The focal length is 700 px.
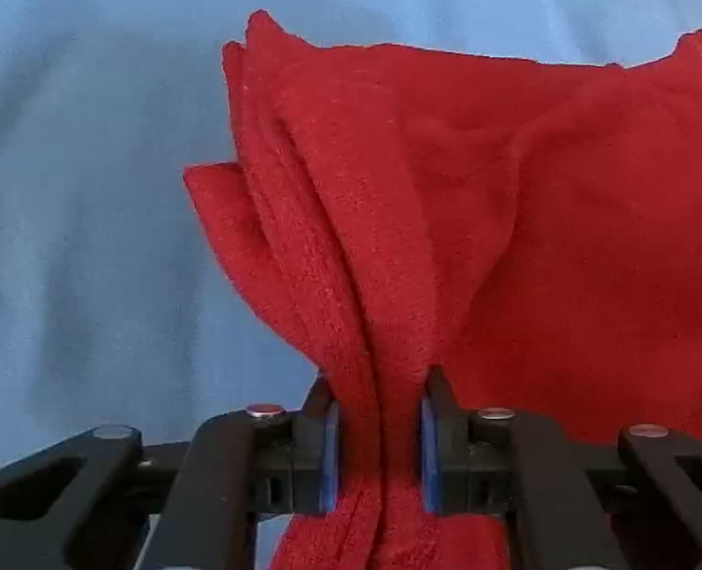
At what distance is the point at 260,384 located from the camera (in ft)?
0.88

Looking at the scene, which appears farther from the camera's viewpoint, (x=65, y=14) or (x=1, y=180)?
(x=65, y=14)

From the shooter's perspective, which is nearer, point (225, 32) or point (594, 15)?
point (225, 32)

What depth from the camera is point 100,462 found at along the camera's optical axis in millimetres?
89

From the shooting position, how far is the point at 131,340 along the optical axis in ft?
0.84

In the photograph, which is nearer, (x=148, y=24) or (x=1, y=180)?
(x=1, y=180)

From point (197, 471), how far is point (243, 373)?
179mm

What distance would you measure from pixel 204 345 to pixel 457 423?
170 millimetres

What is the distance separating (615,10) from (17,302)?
17.87 inches

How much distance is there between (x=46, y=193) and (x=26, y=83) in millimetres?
60

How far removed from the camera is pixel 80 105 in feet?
0.95

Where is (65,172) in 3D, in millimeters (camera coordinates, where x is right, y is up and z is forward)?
(-122, 46, 276)

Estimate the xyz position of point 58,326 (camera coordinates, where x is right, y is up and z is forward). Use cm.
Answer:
(-11.2, -1.7, 24.8)

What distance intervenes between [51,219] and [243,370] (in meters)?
0.10

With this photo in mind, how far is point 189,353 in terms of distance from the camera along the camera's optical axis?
10.36 inches

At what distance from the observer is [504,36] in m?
0.41

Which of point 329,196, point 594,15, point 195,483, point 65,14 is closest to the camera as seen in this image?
point 195,483

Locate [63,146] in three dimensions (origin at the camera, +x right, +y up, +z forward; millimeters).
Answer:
(-125, 58, 280)

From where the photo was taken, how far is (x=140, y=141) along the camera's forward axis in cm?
29.4

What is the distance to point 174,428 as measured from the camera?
24.9 cm

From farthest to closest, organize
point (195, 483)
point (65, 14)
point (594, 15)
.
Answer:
point (594, 15) > point (65, 14) > point (195, 483)

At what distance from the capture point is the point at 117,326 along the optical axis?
25.7 cm

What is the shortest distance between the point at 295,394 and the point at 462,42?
24.3cm
